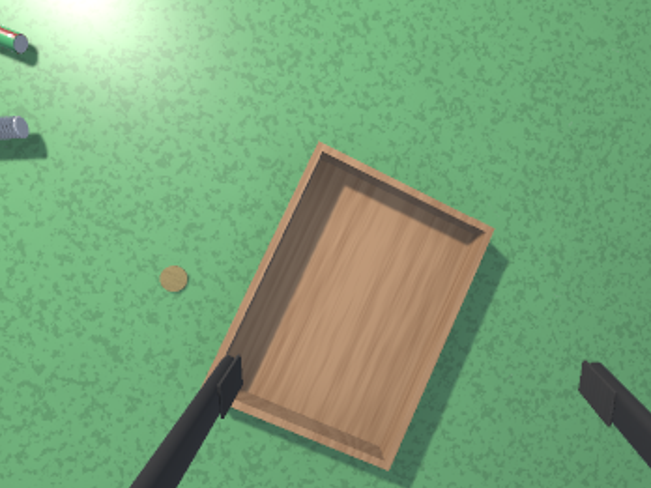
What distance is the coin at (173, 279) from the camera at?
From the lens, the coin at (173, 279) is about 338 mm away.
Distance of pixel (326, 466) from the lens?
The camera depth at pixel (326, 466) is 339 mm.
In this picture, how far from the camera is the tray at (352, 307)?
The tray at (352, 307) has a depth from the camera of 342 mm.
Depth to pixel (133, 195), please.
The distance from the camera to pixel (133, 195) is 342 mm.
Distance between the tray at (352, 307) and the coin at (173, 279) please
Going straight from the tray at (352, 307) to the coin at (173, 279) covers 143 mm.
